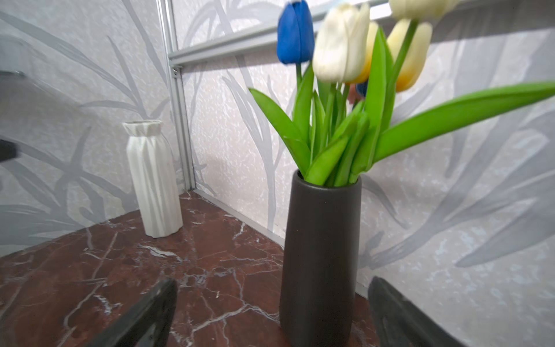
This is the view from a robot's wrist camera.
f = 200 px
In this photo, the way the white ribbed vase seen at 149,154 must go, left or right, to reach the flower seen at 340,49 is right.
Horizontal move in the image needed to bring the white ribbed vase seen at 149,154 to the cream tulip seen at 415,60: right.
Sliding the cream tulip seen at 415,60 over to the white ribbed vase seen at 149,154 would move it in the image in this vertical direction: down.
